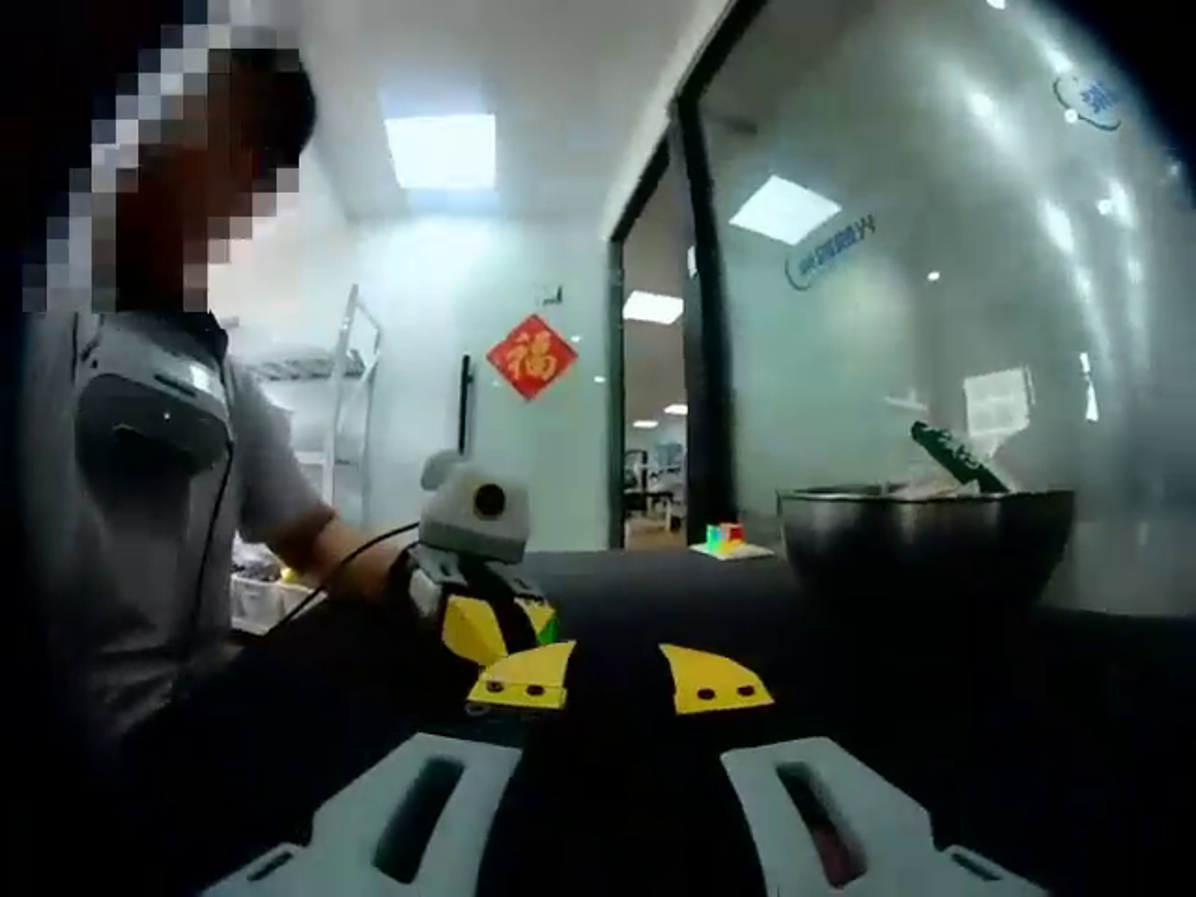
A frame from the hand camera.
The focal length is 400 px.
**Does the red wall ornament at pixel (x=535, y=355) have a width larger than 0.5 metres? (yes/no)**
No

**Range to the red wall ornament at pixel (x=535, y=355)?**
181.7 centimetres

